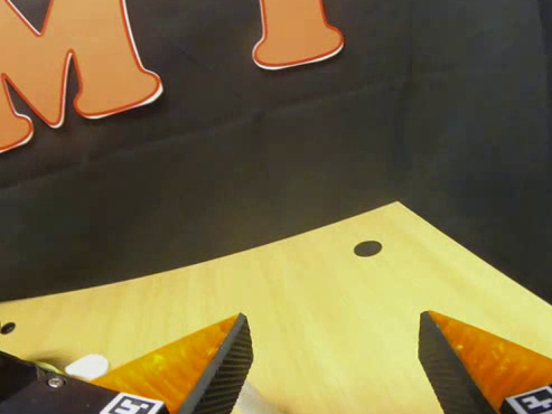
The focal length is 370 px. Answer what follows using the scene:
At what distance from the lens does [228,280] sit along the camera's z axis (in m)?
0.667

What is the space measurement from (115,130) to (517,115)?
0.749 metres

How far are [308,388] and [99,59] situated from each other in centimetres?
61.8

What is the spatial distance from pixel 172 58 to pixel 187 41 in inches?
1.51

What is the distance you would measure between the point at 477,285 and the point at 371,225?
11.26 inches

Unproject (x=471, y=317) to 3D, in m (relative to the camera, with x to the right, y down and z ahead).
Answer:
(0.262, 0.184, 0.423)

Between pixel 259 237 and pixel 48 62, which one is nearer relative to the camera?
pixel 48 62

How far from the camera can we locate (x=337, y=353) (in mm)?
447

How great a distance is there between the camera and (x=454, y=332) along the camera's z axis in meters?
0.119

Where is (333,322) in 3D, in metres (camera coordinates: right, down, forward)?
(0.079, 0.197, 0.502)

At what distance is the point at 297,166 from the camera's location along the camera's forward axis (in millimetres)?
671

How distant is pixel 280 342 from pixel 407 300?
200mm

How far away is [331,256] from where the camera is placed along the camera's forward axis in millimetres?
657

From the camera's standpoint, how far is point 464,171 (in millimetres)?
692

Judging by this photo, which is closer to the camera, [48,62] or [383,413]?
[383,413]

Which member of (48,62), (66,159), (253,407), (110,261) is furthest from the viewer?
(110,261)

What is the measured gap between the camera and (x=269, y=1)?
0.494 meters

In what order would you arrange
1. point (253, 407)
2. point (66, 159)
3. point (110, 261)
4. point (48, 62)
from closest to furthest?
point (253, 407)
point (48, 62)
point (66, 159)
point (110, 261)

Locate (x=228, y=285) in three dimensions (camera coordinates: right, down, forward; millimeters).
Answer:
(-89, 167, 650)

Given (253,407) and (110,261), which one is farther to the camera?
(110,261)

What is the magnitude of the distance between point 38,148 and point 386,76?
66.8cm

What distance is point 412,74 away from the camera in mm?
632

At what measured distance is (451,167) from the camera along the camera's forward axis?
70.4cm
